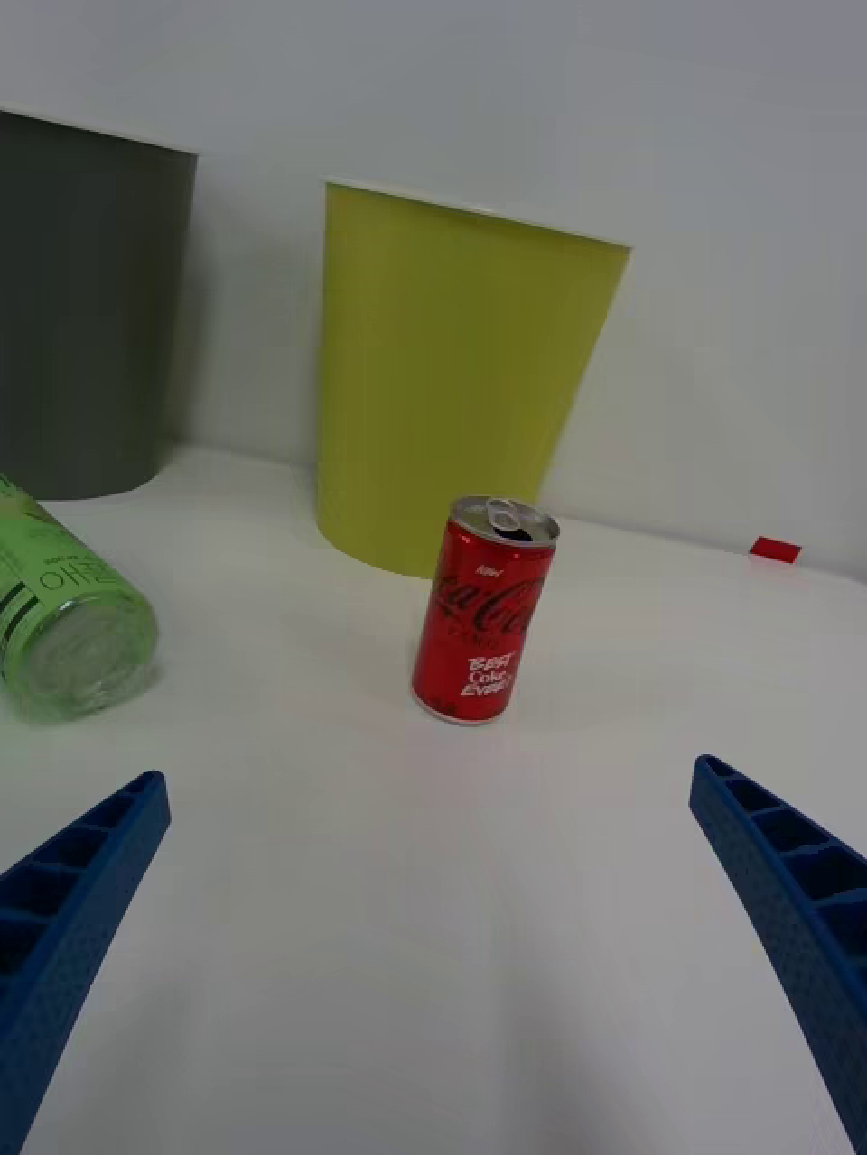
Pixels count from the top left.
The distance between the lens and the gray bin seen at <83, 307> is 43 cm.
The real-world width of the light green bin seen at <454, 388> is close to 17 cm.
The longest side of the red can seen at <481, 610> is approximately 11 cm.
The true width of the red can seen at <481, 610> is 5 cm.
